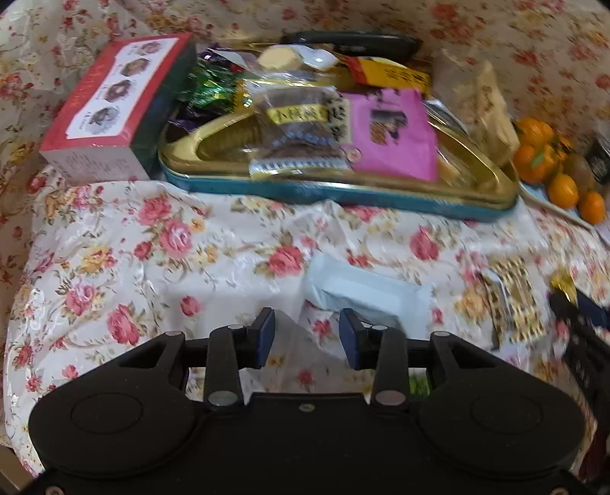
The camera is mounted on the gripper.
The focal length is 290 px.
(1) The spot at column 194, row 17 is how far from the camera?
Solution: 20.8 centimeters, roughly.
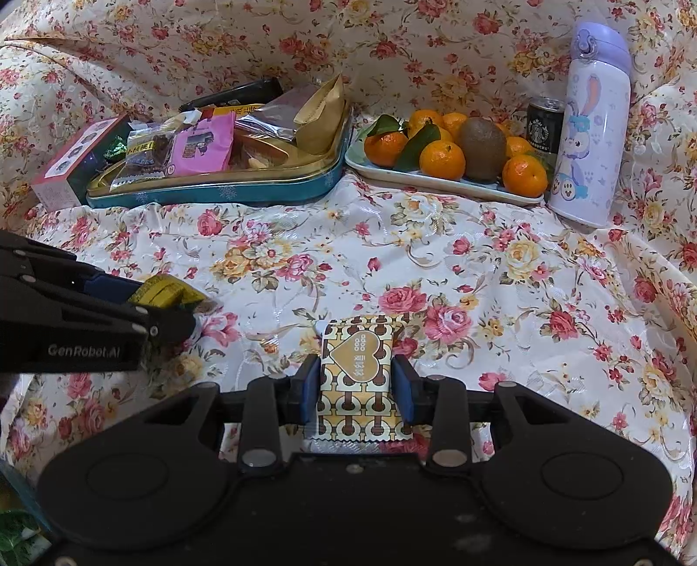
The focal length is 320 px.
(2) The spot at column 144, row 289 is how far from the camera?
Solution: 17.2 centimeters, roughly.
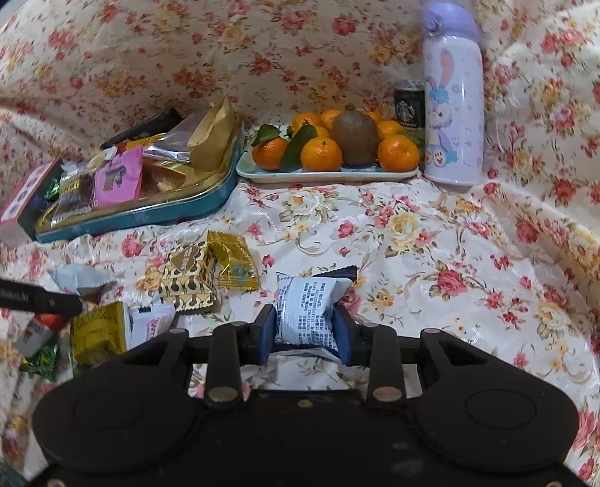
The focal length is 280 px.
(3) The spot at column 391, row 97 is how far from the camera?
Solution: 31.7 centimeters, roughly.
